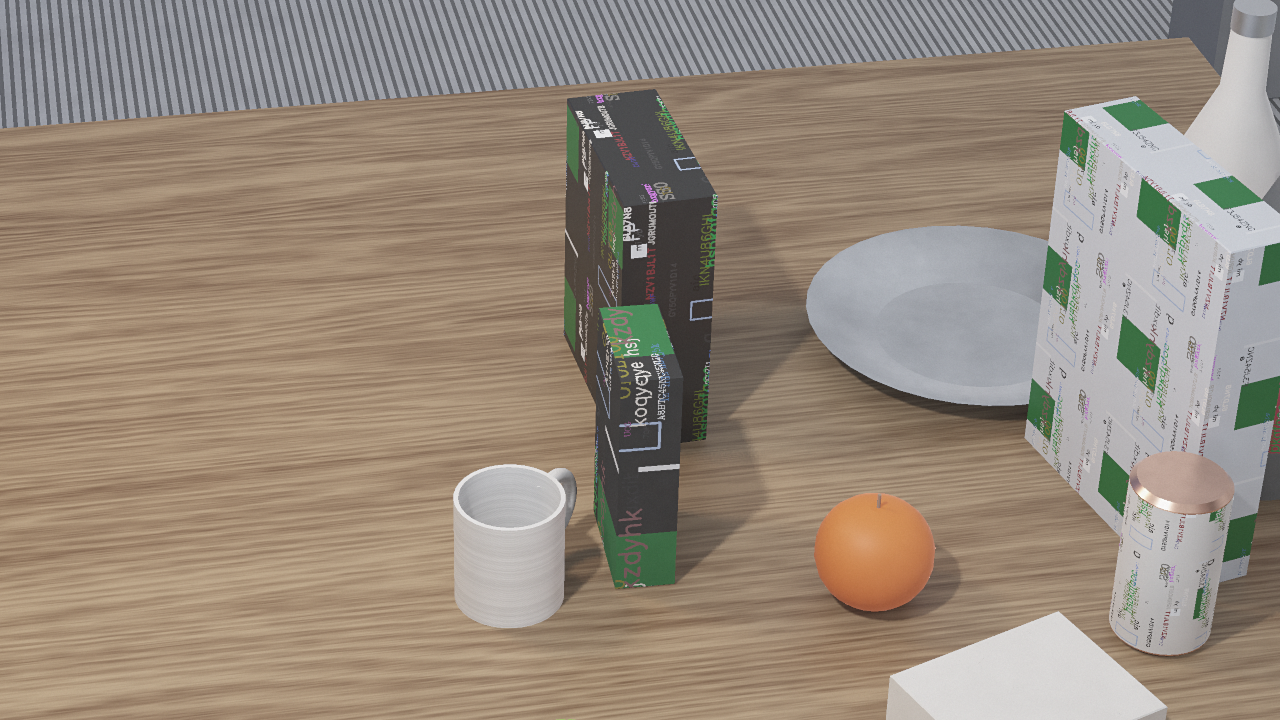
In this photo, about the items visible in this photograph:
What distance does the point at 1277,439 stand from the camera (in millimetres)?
1998

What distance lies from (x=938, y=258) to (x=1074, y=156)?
1.108 feet

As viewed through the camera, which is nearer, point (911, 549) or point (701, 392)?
point (911, 549)

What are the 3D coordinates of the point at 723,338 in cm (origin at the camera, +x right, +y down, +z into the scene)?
(6.3, -1.6, 218.2)

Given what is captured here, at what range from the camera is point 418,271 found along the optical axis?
2.25m

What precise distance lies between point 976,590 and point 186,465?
0.56 m

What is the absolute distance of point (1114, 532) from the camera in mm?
1990

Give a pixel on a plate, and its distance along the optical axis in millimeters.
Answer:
(936, 311), 2214 millimeters

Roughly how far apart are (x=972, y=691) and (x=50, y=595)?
60.4cm

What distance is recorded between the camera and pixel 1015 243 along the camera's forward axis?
2.27m

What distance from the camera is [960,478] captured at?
6.689 feet

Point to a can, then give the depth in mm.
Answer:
[1171,553], 1829 mm

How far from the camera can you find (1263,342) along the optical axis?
6.039ft

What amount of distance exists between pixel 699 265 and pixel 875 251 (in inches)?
12.02

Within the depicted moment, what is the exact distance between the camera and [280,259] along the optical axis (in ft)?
7.41

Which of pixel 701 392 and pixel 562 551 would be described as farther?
pixel 701 392

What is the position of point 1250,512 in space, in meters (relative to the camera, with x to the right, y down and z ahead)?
(0.404, 0.101, 1.921)

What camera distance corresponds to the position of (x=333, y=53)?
3918mm
